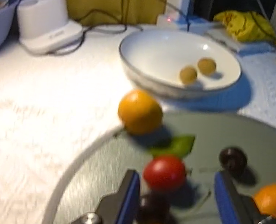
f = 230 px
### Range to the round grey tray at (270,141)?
23.4 cm.

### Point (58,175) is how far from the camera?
18.5 cm.

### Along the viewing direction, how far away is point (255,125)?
25.2 cm.

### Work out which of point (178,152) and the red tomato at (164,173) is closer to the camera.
The red tomato at (164,173).

